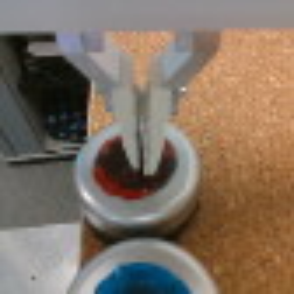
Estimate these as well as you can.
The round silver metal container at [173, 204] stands 4.0 centimeters high.
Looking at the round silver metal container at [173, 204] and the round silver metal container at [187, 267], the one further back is the round silver metal container at [173, 204].
